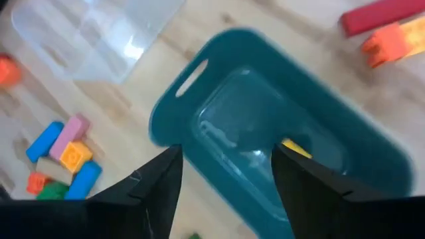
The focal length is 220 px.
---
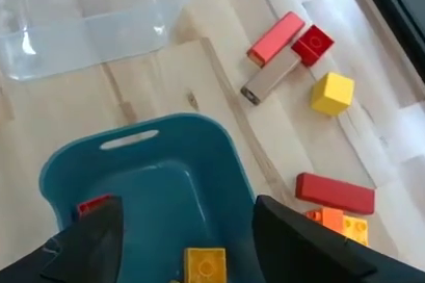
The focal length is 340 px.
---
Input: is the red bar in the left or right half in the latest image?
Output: Right
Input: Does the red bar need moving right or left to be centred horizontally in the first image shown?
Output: Left
